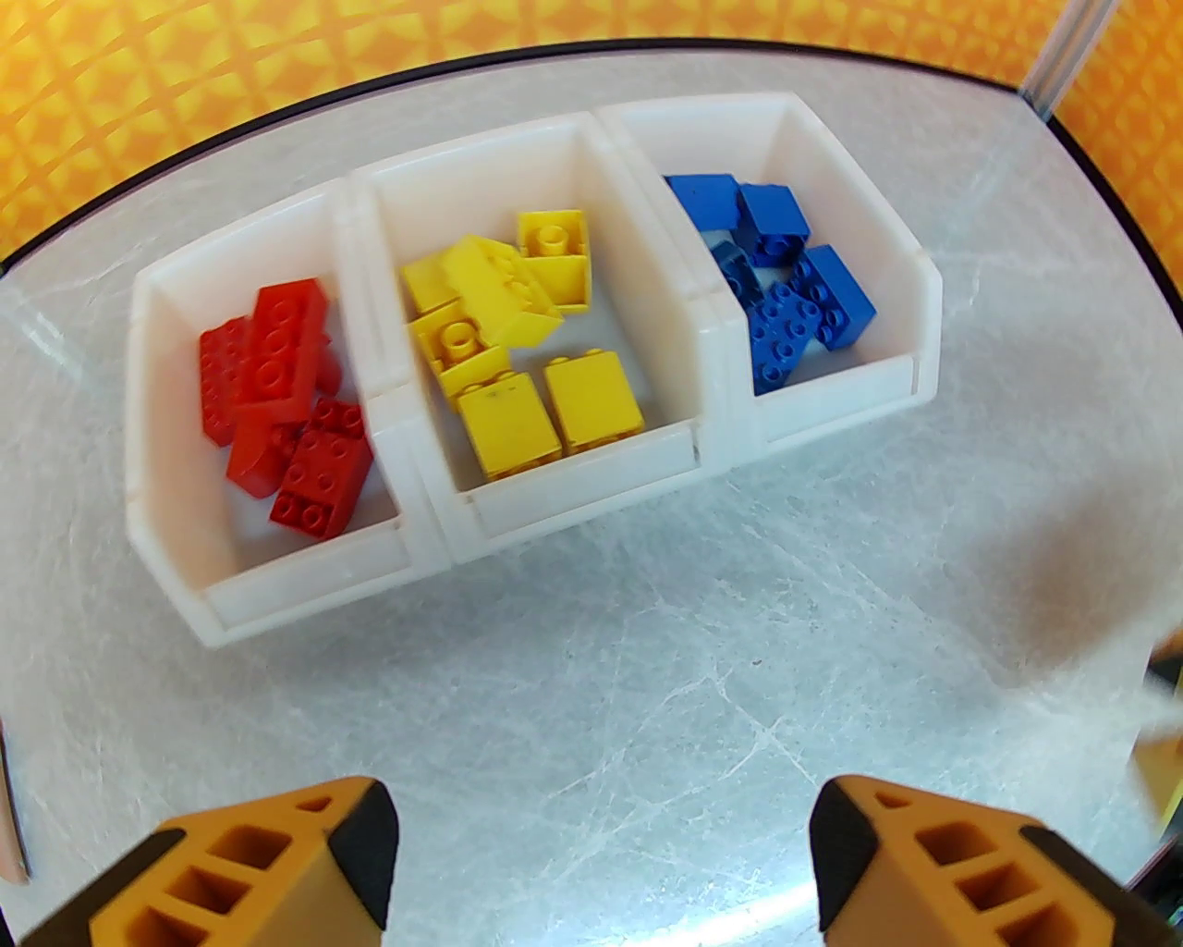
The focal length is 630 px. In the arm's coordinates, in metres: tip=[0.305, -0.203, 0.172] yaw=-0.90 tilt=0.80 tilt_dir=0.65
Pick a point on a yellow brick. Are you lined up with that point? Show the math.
Yellow brick: pixel (589, 389)
Where the gripper would land, going straight down: (551, 732)
Offset right in the image ≈ 0.016 m
Offset up in the image ≈ 0.139 m
Image right, in the arm's axes = (cos(yaw), sin(yaw)) = (cos(-0.90), sin(-0.90)) = (0.622, -0.783)
Image up, in the arm's axes = (-sin(yaw), cos(yaw)) = (0.783, 0.622)
Move = offset right · image right + offset up · image up = 0.016 · (0.622, -0.783) + 0.139 · (0.783, 0.622) = (0.119, 0.074) m
Target = tip + move = (0.305, -0.203) + (0.119, 0.074) = (0.424, -0.129) m
Distance to move = √(0.119² + 0.074²) = 0.140 m
Lined up (within 0.02 m)? 0.140 ≥ 0.02, so no
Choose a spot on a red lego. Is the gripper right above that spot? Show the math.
Red lego: pixel (219, 350)
Where the gripper would land, going straight down: (551, 732)
Offset right in the image ≈ -0.178 m
Offset up in the image ≈ 0.180 m
Image right, in the arm's axes = (cos(yaw), sin(yaw)) = (cos(-0.90), sin(-0.90)) = (0.622, -0.783)
Image up, in the arm's axes = (-sin(yaw), cos(yaw)) = (0.783, 0.622)
Move = offset right · image right + offset up · image up = -0.178 · (0.622, -0.783) + 0.180 · (0.783, 0.622) = (0.030, 0.251) m
Target = tip + move = (0.305, -0.203) + (0.030, 0.251) = (0.335, 0.048) m
Distance to move = √(0.030² + 0.251²) = 0.253 m
Lined up (within 0.02 m)? 0.253 ≥ 0.02, so no
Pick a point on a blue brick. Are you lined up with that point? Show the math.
Blue brick: pixel (774, 228)
Where the gripper would land, going straight down: (551, 732)
Offset right in the image ≈ 0.114 m
Offset up in the image ≈ 0.239 m
Image right, in the arm's axes = (cos(yaw), sin(yaw)) = (cos(-0.90), sin(-0.90)) = (0.622, -0.783)
Image up, in the arm's axes = (-sin(yaw), cos(yaw)) = (0.783, 0.622)
Move = offset right · image right + offset up · image up = 0.114 · (0.622, -0.783) + 0.239 · (0.783, 0.622) = (0.258, 0.059) m
Target = tip + move = (0.305, -0.203) + (0.258, 0.059) = (0.563, -0.144) m
Distance to move = √(0.258² + 0.059²) = 0.265 m
Lined up (within 0.02 m)? 0.265 ≥ 0.02, so no
